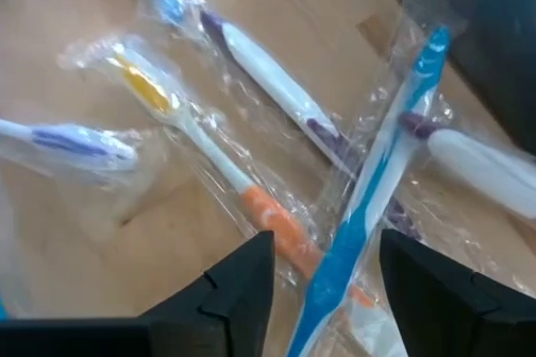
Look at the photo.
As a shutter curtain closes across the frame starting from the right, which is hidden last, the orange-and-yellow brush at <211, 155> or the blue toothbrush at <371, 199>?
the orange-and-yellow brush

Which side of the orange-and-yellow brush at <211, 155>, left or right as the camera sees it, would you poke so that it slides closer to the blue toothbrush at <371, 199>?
left

